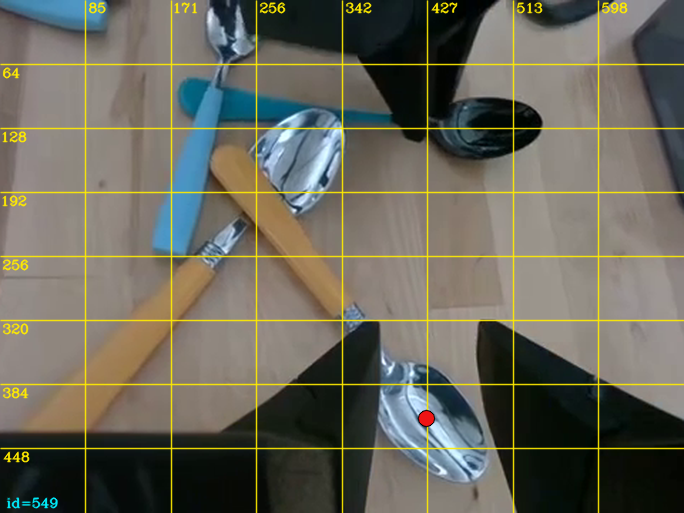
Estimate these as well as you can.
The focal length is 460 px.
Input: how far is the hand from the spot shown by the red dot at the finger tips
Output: About 11.0 centimeters.
